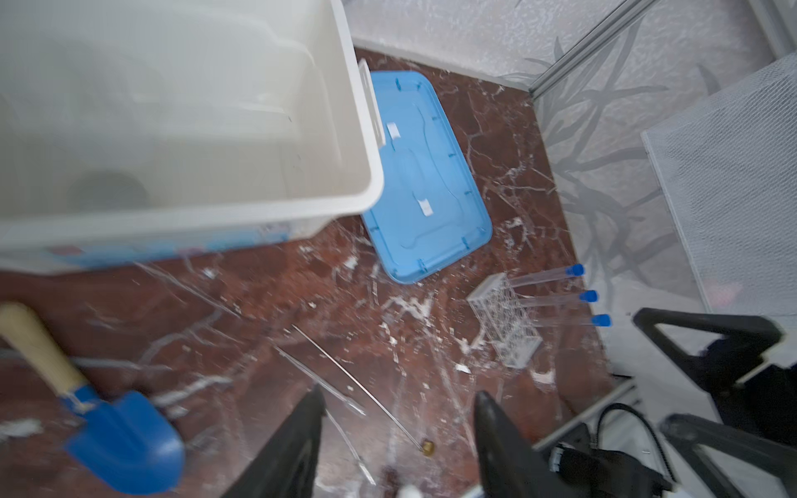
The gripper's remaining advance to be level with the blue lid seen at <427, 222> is 39 centimetres.
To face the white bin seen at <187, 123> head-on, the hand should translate 26 centimetres left and 6 centimetres up.
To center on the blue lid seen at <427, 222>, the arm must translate right.
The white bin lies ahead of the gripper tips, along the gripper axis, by 32 centimetres.
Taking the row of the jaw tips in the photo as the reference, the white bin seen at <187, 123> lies above it.
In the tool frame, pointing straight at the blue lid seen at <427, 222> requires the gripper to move down.
